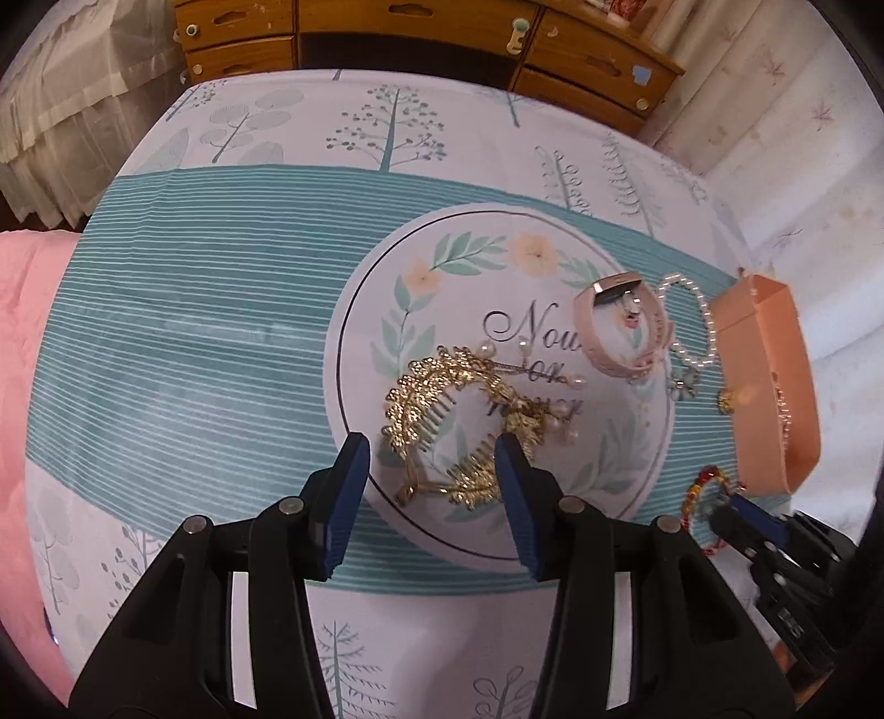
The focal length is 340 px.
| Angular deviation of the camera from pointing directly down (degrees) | 20 |
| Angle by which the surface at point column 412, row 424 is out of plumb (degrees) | 86 |
